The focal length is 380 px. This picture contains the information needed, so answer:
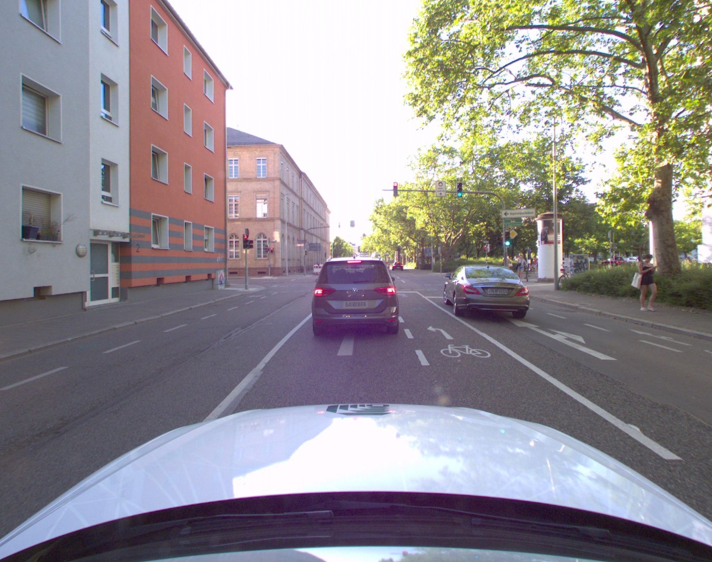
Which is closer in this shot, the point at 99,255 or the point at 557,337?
the point at 557,337

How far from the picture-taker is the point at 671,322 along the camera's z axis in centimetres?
918

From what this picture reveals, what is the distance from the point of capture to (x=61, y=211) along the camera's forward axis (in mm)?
10545

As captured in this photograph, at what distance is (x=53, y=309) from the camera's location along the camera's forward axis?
34.6 feet

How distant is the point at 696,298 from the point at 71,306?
57.7ft

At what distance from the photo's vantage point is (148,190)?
1474cm

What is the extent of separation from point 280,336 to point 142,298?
9559 millimetres

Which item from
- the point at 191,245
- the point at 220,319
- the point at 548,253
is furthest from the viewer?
the point at 548,253

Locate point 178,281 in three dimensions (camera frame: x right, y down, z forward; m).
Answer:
(-8.17, 0.02, 17.56)

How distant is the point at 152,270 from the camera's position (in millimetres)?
15140

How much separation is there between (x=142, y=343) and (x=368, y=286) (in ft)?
14.9

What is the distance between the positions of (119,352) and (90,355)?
17.2 inches

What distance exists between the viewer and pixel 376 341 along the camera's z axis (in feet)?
24.2

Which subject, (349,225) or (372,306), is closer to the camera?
(372,306)

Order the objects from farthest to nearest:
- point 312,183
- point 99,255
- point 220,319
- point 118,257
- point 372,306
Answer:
point 312,183
point 118,257
point 99,255
point 220,319
point 372,306

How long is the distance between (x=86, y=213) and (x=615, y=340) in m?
14.0

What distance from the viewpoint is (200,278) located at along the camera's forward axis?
1957 cm

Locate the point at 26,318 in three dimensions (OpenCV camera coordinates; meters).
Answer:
(-8.35, 0.93, 9.72)

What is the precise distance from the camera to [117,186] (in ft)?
42.8

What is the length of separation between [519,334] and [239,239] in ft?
119

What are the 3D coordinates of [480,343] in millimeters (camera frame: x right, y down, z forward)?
(2256, 1107, 7097)

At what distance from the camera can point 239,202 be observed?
3983 cm

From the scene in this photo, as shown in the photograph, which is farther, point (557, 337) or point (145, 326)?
point (145, 326)
